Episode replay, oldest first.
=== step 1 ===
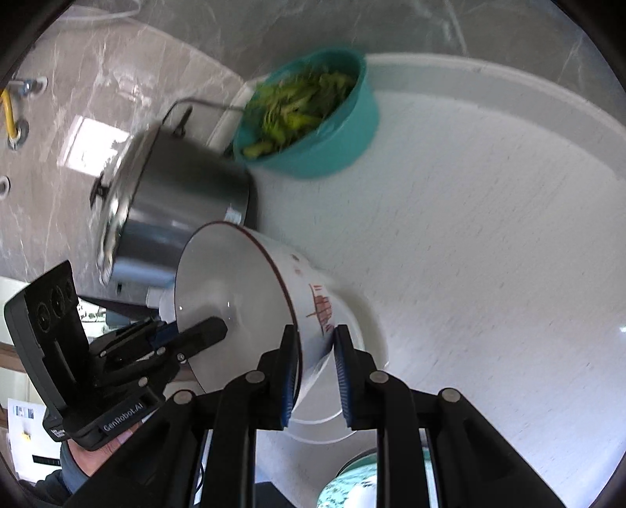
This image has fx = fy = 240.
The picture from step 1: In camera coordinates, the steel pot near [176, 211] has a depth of 24 centimetres.
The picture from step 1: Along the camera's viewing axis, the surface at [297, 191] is 33 centimetres out.
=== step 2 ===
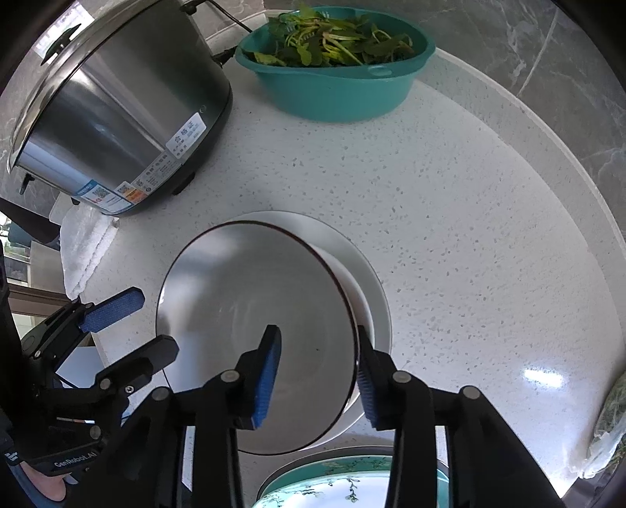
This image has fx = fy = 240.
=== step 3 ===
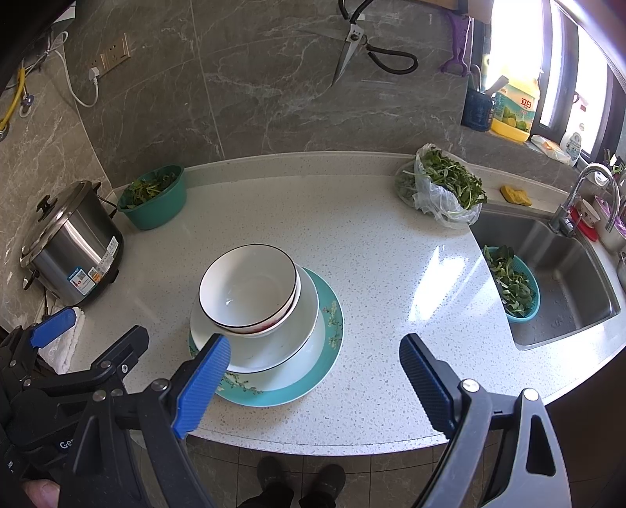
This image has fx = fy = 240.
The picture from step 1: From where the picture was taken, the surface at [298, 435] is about 26 centimetres away.
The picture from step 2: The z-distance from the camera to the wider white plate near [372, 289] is 13 centimetres.
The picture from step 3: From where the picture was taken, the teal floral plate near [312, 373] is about 25 centimetres away.
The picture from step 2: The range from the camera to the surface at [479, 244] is 19 centimetres.
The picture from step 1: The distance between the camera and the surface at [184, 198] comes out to 25 centimetres.
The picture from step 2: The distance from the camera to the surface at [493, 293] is 18 centimetres.
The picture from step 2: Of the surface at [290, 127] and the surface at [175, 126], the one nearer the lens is the surface at [175, 126].
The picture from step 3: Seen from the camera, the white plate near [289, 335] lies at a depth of 24 centimetres.
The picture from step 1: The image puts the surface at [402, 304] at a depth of 22 centimetres.
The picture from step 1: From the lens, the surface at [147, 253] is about 24 centimetres away.
